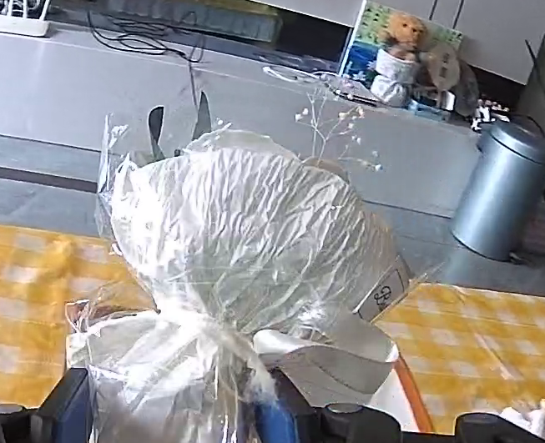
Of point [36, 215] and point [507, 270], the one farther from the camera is point [507, 270].
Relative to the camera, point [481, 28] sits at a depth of 2.0m.
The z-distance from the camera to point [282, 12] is 1.9m.
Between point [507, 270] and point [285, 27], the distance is 1.0m.
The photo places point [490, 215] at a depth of 1.8m.
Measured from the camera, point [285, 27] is 1.9m away.
